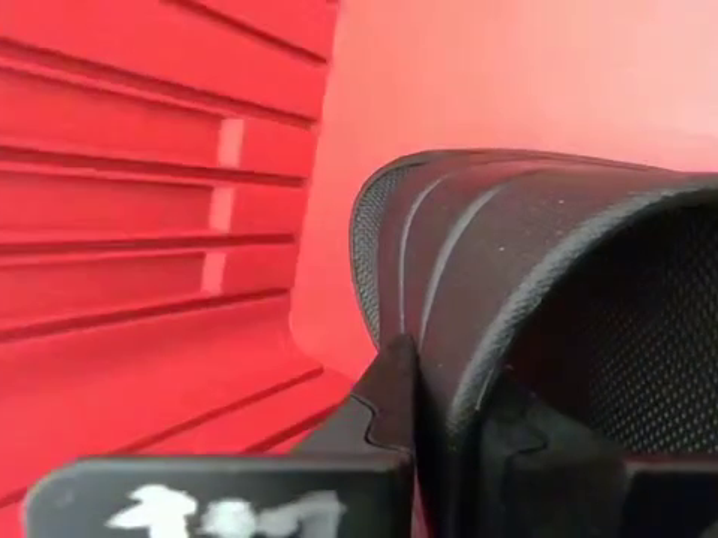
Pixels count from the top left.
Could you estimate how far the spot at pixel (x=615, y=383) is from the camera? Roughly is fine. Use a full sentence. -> The distance between the lens and the spot at pixel (x=615, y=383) is 124 millimetres.
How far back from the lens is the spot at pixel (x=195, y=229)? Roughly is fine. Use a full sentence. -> The depth of the spot at pixel (x=195, y=229) is 222 millimetres.
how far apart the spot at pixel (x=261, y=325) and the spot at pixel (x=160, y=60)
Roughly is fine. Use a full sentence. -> The spot at pixel (x=261, y=325) and the spot at pixel (x=160, y=60) are 135 millimetres apart.
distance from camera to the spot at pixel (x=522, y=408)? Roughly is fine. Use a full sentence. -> In this image, the depth of the spot at pixel (x=522, y=408) is roughly 68 millimetres.
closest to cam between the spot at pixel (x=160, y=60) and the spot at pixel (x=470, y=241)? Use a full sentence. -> Of the spot at pixel (x=160, y=60) and the spot at pixel (x=470, y=241), nearest the camera position is the spot at pixel (x=470, y=241).
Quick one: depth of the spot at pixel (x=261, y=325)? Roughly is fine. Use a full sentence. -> The scene depth at the spot at pixel (x=261, y=325) is 262 millimetres.
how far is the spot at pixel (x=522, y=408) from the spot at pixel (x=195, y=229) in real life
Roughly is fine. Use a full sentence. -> The 3D distance between the spot at pixel (x=195, y=229) and the spot at pixel (x=522, y=408) comes to 186 millimetres.
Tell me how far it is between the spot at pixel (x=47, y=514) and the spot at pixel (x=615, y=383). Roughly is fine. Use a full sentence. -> The spot at pixel (x=47, y=514) and the spot at pixel (x=615, y=383) sit about 126 millimetres from each other.
